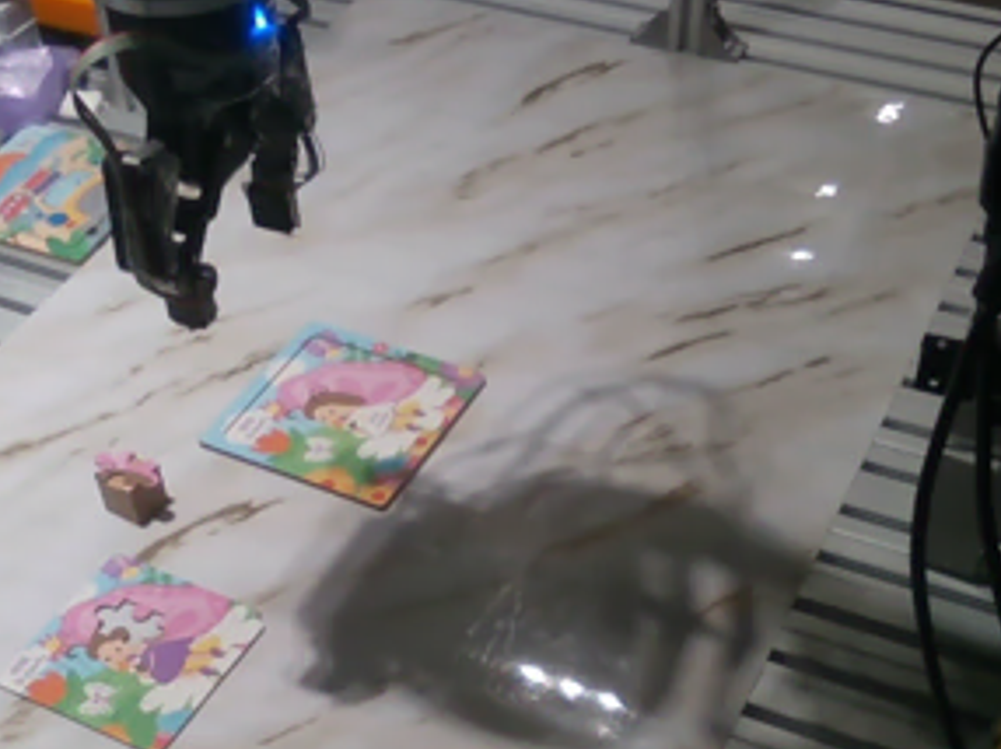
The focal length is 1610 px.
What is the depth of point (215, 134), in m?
0.75
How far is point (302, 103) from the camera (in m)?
0.82
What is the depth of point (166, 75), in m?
0.71
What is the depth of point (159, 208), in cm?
72.9
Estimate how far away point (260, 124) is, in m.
0.77
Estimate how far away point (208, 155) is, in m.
0.75
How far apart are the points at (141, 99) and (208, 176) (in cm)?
4.6
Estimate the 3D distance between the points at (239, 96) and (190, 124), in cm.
2.8
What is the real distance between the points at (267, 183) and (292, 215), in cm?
2.0
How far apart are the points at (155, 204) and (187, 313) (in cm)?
7.4
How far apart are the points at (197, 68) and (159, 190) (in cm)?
5.6
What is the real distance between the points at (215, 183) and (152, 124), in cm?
4.1
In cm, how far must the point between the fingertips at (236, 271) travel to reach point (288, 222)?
4.3
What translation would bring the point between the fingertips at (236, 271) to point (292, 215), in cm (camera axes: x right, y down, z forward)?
2.8, -3.2, 1.4
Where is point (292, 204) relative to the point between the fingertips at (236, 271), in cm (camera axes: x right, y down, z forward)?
2.8, -3.7, 1.0
